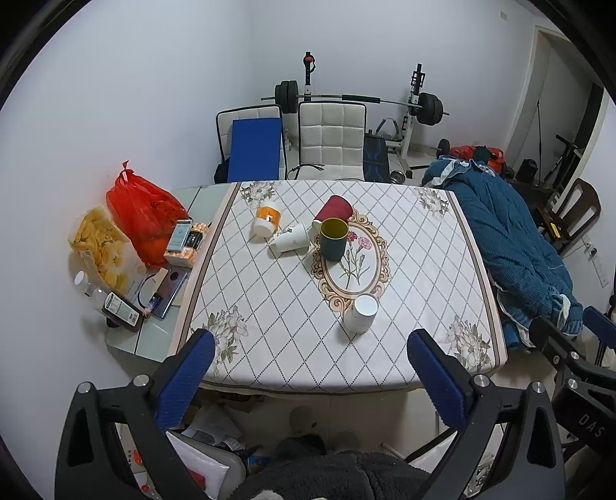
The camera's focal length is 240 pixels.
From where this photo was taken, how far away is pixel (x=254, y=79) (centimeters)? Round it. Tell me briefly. Relative to the camera, pixel (x=254, y=79) sits at a depth of 164 centimeters.
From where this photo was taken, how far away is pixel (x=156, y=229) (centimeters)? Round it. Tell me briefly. Relative to the camera, pixel (x=156, y=229) sits at a depth of 61 centimeters.
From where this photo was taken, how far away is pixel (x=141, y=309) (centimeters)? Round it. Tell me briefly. Relative to the camera, pixel (x=141, y=309) sits at a depth of 57 centimeters.
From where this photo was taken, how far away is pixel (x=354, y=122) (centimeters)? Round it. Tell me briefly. Relative to the camera, pixel (x=354, y=122) sits at a depth of 122 centimeters.
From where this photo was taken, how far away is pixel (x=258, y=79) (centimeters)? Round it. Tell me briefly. Relative to the camera, pixel (x=258, y=79) sits at a depth of 173 centimeters.
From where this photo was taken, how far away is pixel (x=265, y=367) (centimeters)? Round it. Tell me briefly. Relative to the camera, pixel (x=265, y=367) sits at a depth of 49 centimeters.
